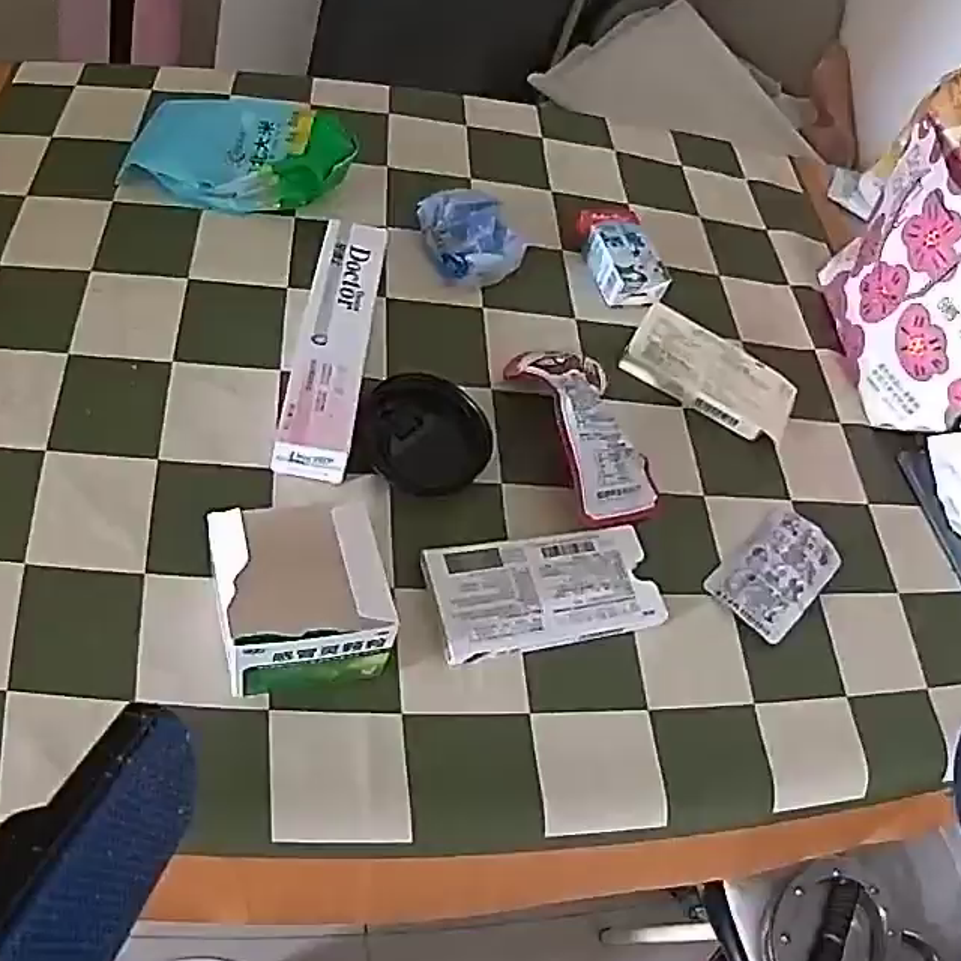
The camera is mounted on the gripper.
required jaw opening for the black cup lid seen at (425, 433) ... 9.2 centimetres
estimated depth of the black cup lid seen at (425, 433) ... 60.8 centimetres
